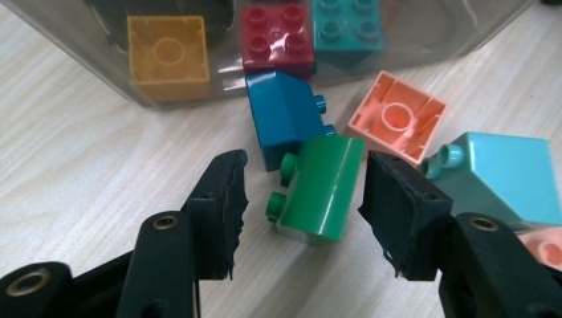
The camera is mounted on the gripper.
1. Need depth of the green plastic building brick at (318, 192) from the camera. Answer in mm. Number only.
90
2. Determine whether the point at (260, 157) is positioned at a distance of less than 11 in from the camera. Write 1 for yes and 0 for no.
1
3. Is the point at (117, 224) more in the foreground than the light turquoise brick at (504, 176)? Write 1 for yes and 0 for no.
0
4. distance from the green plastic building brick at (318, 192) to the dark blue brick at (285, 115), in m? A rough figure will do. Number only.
0.04
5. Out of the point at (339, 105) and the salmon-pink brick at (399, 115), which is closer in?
salmon-pink brick at (399, 115)
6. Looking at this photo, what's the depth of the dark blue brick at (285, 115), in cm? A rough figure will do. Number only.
11
